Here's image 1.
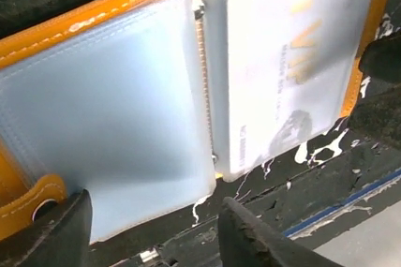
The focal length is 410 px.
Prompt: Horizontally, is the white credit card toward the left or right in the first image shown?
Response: right

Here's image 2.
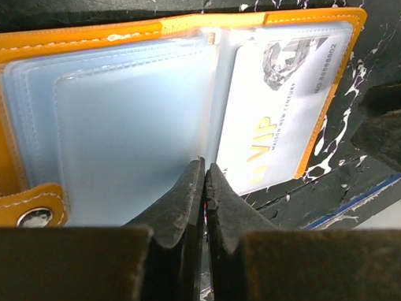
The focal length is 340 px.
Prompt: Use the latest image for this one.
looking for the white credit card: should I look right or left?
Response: right

